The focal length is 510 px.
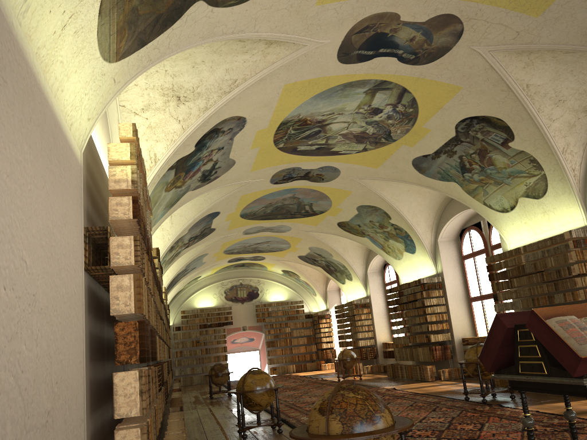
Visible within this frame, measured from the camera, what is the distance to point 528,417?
644 cm

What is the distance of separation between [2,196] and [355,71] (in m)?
9.24

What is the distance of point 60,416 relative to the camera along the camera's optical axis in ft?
13.3

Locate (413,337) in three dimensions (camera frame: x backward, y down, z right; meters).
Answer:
(-20.52, 4.32, 4.82)

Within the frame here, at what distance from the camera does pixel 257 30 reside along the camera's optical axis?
8.17 m

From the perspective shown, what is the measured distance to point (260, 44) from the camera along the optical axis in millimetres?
8913

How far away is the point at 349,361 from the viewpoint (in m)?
22.9

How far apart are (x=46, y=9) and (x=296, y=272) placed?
31040 millimetres

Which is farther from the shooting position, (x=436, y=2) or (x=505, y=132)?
(x=505, y=132)

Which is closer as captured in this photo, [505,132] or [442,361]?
[505,132]

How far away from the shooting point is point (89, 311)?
20.4 feet

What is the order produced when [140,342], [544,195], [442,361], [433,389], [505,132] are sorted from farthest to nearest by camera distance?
[442,361] → [433,389] → [544,195] → [505,132] → [140,342]

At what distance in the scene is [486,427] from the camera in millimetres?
9237

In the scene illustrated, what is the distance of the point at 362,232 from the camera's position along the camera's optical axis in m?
22.8

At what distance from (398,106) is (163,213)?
6.66m

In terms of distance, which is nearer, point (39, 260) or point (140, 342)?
point (39, 260)

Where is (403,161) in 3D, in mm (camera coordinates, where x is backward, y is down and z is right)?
(-15869, -2134, 3428)

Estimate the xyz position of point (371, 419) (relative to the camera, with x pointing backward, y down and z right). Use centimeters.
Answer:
(-488, 182, 75)

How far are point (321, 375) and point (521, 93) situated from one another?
2104 cm

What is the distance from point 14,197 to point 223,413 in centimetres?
1395

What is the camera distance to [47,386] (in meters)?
3.72

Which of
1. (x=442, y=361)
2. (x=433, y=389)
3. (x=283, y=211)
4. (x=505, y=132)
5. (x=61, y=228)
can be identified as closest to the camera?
(x=61, y=228)

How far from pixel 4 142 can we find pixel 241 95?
7538 millimetres
